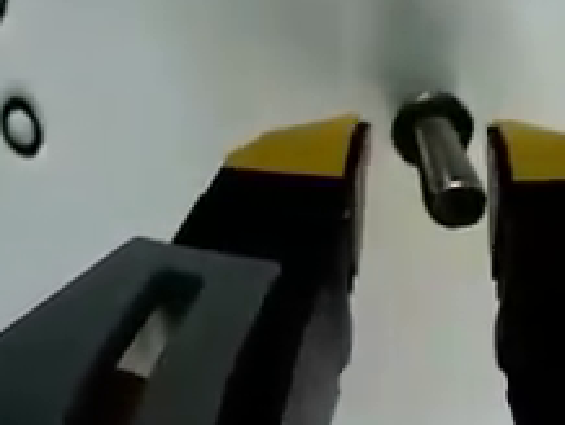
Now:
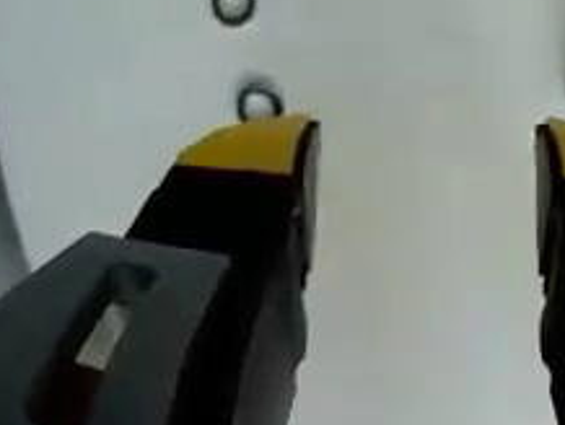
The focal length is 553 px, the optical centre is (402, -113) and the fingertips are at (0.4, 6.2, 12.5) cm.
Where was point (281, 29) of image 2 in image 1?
[35, 30]
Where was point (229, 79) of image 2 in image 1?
out of view
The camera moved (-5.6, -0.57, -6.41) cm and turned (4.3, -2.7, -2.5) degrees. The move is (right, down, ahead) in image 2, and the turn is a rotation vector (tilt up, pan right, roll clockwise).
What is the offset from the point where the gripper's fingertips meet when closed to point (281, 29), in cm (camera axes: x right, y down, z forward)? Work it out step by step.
Same point in image 1: (35, 30)
Lens distortion: too large to triangulate
Depth by eye ≈ 19.6 cm
Right of the camera ≈ -4.5 cm
Down from the camera ≈ 5.3 cm
Offset = (right, down, depth) - fingertips = (-4.5, 5.3, 19.6) - (0.4, 6.2, 12.5) = (-4.9, -0.9, 7.1) cm
Between the fingers? no
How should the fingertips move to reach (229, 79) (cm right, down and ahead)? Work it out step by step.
Same point in image 1: out of view, so can't triangulate
Depth by eye ≈ 19.1 cm
Right of the camera ≈ -6.5 cm
Down from the camera ≈ 7.2 cm
Offset = (right, down, depth) - fingertips = (-6.5, 7.2, 19.1) - (0.4, 6.2, 12.5) = (-6.9, 1.0, 6.6) cm
Between the fingers? no
